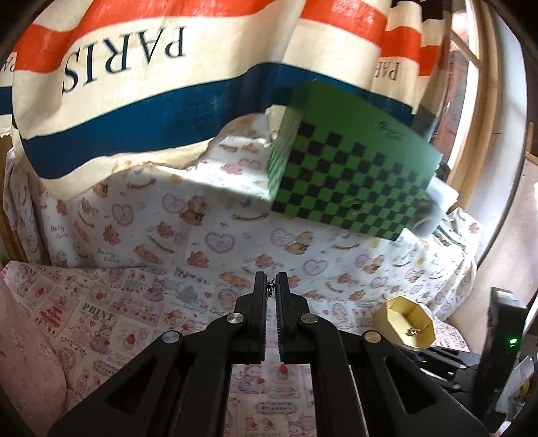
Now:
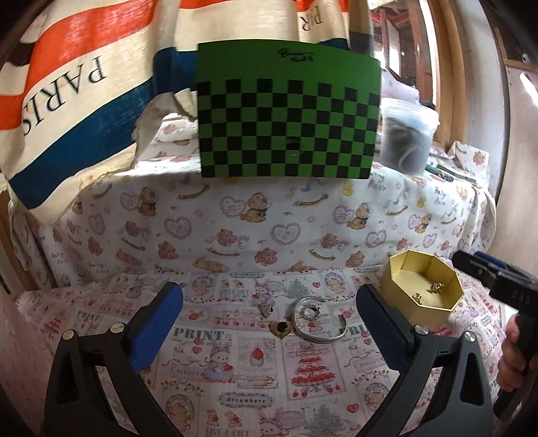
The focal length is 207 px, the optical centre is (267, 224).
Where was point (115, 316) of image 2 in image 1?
[134, 320]
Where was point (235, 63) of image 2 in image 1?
[343, 118]
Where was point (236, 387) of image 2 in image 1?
[268, 397]
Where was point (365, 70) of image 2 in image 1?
[429, 159]
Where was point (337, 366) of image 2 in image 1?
hidden
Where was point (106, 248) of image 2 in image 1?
[126, 241]
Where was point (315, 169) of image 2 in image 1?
[363, 227]
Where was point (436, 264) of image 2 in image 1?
[418, 311]
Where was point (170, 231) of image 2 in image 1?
[210, 243]
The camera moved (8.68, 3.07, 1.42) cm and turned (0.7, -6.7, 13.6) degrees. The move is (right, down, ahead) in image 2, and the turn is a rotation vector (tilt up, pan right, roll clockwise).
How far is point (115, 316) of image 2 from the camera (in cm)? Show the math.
Match in image 1: (134, 320)
Lens distortion: too large to triangulate
Depth: about 18.7 cm
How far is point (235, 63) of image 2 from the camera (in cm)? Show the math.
Match in image 1: (343, 118)
Lens distortion: too large to triangulate
Depth: about 13.3 cm
